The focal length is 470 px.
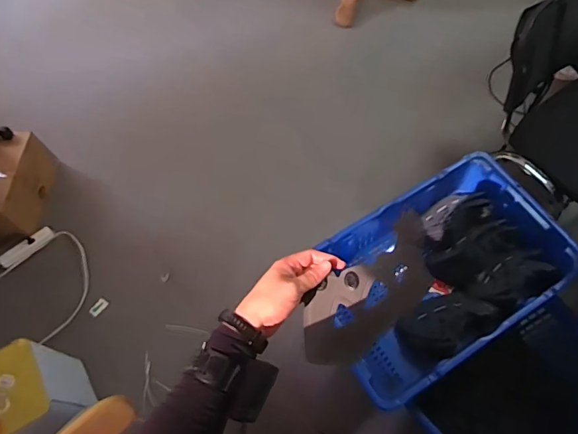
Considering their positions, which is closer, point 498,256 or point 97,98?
point 498,256

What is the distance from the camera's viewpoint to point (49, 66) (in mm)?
2066

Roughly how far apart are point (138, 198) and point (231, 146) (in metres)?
0.509

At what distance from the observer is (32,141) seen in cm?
194.0

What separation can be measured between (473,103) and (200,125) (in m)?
1.277

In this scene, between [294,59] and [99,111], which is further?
[294,59]

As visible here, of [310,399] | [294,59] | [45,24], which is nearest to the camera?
[310,399]

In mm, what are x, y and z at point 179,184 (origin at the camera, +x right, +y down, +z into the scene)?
(-498, -149, 2138)

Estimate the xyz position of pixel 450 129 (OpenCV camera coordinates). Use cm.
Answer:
(72.7, -39.2, 207.2)

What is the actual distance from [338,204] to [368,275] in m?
1.616

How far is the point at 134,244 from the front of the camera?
1979 millimetres

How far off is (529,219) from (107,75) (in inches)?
72.53

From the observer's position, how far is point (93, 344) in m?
1.764

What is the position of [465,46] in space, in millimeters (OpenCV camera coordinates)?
(788, -757, 2048)

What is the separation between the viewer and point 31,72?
2.049m

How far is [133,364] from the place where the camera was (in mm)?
1710

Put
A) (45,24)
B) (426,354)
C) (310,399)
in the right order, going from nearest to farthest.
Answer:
1. (426,354)
2. (310,399)
3. (45,24)

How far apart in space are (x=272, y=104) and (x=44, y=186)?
110.8cm

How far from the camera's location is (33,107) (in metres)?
2.071

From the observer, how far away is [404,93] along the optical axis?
220.9cm

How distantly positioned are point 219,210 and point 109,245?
1.657ft

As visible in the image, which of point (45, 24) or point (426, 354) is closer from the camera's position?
point (426, 354)

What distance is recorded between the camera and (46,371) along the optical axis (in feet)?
5.252
